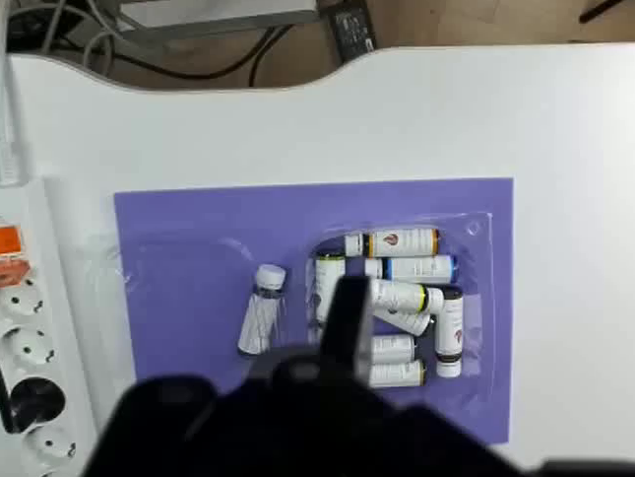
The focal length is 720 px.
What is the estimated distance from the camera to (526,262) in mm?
626

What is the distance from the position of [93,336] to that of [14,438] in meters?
0.096

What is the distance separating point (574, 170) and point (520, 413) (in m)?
0.238

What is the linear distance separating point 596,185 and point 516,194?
73 mm

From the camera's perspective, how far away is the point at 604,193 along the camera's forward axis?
609 millimetres

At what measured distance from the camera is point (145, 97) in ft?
1.902

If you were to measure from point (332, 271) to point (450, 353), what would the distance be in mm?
127

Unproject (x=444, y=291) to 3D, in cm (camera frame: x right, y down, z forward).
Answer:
(10.8, 4.5, 60.6)

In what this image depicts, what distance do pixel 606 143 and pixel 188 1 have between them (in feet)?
2.696

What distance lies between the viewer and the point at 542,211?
613 mm

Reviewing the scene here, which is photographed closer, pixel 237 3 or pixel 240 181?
pixel 240 181

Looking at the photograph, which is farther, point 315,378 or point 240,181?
point 240,181

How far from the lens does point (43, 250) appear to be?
1.901ft

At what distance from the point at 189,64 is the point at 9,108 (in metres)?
0.736

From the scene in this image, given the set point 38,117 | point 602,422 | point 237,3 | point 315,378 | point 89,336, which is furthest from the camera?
point 237,3

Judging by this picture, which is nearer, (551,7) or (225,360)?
(225,360)

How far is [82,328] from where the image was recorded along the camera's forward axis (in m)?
0.628

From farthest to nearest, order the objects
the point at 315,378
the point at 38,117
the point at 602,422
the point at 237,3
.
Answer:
the point at 237,3 > the point at 602,422 > the point at 38,117 > the point at 315,378

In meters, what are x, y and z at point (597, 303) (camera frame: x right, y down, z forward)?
(0.258, 0.060, 0.640)

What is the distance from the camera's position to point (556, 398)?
0.667 meters

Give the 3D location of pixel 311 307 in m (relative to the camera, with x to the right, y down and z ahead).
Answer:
(-0.004, 0.059, 0.624)

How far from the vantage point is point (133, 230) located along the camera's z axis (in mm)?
607

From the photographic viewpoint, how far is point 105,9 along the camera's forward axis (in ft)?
4.113
